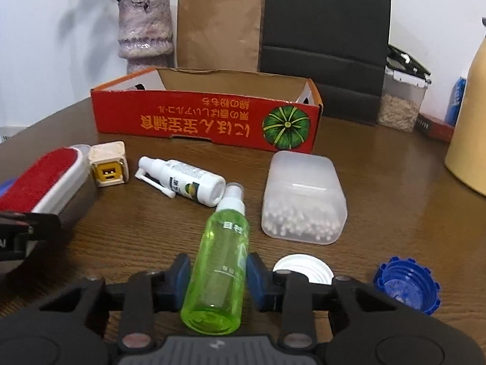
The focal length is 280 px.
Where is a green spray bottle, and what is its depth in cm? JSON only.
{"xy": [212, 306], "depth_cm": 11.1}
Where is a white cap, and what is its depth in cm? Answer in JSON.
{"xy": [231, 201], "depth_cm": 17.6}
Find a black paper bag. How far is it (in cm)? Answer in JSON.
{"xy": [327, 17], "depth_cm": 41.2}
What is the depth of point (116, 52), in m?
0.670
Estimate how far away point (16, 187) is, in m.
0.174
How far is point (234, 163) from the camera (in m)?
0.318
